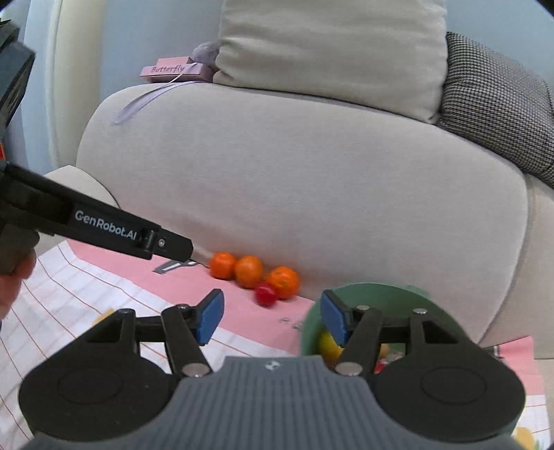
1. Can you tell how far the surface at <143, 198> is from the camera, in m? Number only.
0.425
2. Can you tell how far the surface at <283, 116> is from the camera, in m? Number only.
0.347
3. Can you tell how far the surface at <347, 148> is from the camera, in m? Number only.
0.323
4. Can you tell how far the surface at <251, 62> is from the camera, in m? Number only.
0.359
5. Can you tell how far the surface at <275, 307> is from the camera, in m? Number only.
0.319
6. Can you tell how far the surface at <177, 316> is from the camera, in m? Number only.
0.084
